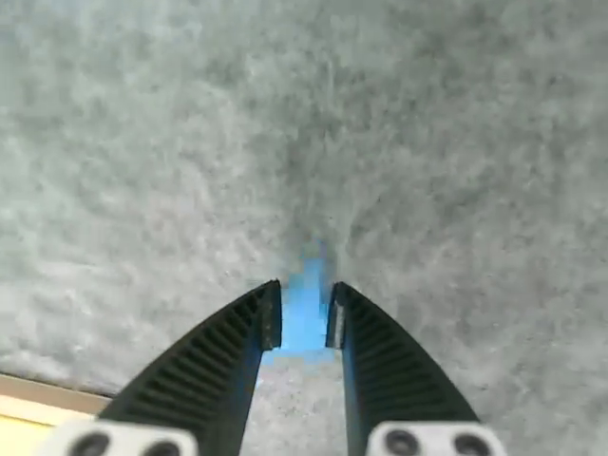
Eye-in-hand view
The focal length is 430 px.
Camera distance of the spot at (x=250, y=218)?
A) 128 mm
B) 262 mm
A)
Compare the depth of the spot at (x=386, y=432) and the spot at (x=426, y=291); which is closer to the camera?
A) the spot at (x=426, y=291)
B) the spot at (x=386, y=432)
B)
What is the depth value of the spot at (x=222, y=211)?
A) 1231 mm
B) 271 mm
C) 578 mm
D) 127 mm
D)
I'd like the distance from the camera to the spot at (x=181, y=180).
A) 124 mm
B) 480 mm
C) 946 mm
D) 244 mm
A)
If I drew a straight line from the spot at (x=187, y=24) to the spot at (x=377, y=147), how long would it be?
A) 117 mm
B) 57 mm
B)
